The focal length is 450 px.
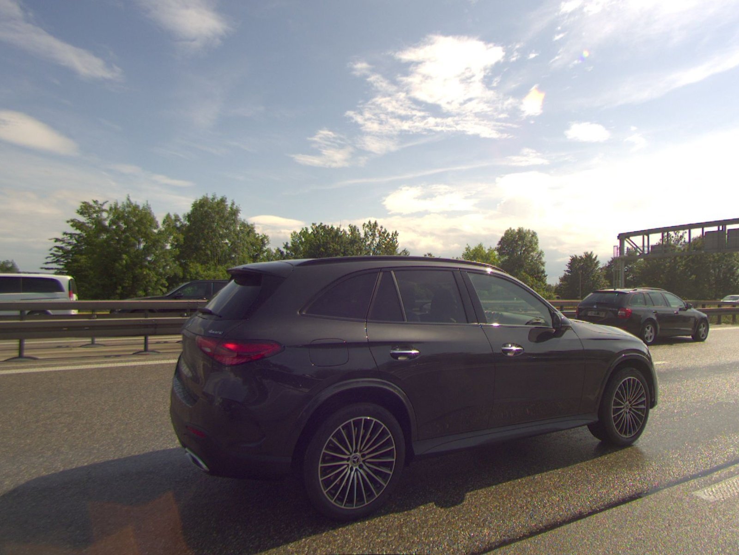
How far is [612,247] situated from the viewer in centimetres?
5106

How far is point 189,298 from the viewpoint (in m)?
2.71

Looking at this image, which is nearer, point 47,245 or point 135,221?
point 135,221

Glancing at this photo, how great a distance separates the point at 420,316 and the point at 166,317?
5.34 feet

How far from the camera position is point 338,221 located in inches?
1496

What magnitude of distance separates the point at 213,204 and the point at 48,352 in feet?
97.5

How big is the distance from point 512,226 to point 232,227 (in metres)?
30.7

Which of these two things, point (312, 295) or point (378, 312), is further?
point (378, 312)

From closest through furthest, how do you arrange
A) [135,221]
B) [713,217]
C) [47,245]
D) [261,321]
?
[261,321] < [135,221] < [47,245] < [713,217]

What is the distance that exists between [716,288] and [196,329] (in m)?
81.0

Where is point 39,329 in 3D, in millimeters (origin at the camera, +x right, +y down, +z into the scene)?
(-5894, 900, 8275)

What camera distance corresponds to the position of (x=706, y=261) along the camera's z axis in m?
65.4

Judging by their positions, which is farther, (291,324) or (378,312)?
(378,312)

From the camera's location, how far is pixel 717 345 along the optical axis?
11.0 metres

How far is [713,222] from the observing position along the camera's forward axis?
140ft

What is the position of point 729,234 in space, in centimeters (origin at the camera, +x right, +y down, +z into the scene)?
(3406, -387, 4221)

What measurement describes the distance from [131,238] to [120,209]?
2.29m

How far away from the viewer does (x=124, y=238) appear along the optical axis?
30922 millimetres

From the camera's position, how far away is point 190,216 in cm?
3736

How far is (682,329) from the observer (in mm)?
12706

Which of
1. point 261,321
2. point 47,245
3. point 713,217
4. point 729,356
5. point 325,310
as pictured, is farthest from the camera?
point 713,217

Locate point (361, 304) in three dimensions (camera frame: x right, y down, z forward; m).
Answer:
(-0.07, 0.24, 4.28)

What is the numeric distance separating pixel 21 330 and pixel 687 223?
5292cm
